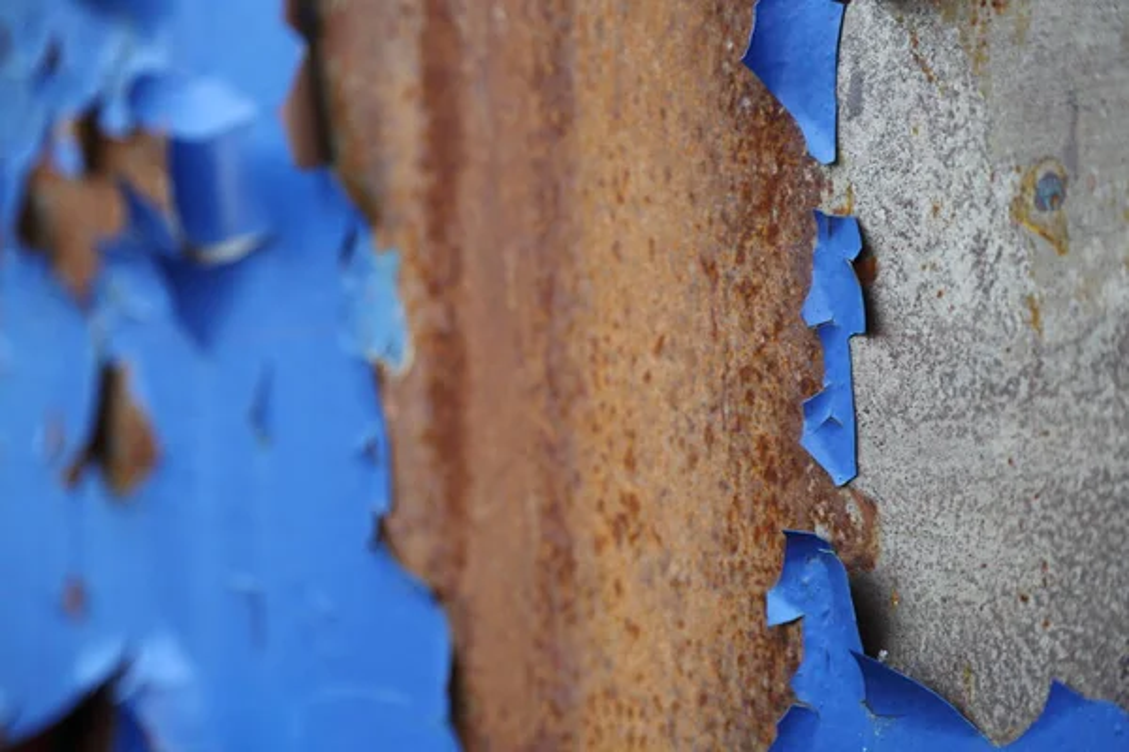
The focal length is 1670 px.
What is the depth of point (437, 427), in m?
0.351
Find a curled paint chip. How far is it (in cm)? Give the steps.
Location: (836, 344)
Opposite edges: (832, 480), (836, 217)
Size in the image = sqrt((836 - 832)^2 + (480 - 217)^2) = 263 px
Real size: about 4.4 cm
Depth = focal length * real size / size in the image = 1670 * 4.4 / 263 = 27.9 cm
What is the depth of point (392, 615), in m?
0.359
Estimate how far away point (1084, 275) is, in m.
0.249
